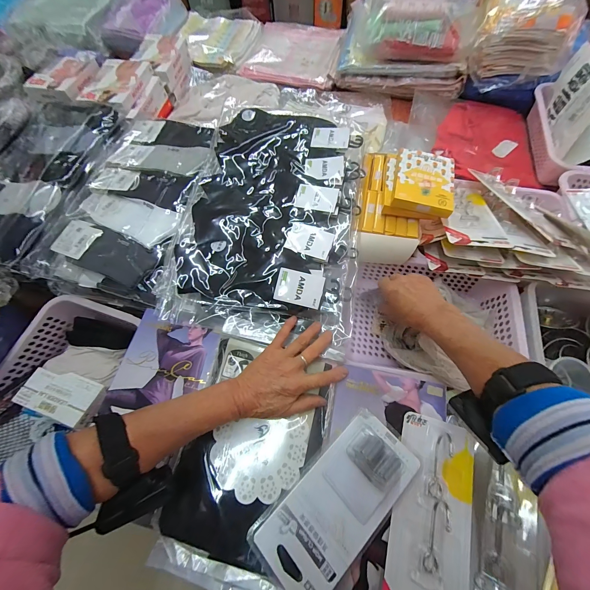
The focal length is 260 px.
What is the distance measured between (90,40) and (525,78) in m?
1.314

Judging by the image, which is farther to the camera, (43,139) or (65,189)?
(43,139)

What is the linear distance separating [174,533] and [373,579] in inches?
9.01

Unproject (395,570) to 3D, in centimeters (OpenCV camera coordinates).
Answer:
(11.1, 30.5, 28.8)

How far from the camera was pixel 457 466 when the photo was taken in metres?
0.326

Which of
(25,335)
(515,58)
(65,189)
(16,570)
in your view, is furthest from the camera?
(515,58)

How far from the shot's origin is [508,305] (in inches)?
17.98

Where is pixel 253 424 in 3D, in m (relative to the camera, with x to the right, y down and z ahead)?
(-0.057, 0.177, 0.353)

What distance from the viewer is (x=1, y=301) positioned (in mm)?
433

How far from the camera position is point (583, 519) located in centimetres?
16.1

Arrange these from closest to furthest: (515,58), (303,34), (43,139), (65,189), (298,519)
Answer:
(298,519) < (65,189) < (43,139) < (515,58) < (303,34)

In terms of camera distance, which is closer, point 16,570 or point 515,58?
point 16,570

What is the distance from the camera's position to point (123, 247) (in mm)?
460

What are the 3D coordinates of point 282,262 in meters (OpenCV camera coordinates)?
(-0.019, -0.051, 0.405)

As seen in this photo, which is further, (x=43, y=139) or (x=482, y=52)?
(x=482, y=52)

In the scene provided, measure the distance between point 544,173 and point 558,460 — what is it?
2.389 feet

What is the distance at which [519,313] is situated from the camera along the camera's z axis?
17.26 inches

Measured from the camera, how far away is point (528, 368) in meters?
0.236

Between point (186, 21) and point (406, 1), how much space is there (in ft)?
2.549

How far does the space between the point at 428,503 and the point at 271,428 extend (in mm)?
209

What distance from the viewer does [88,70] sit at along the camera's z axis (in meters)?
0.705

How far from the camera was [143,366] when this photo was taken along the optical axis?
39.7cm

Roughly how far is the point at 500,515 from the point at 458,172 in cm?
68.0
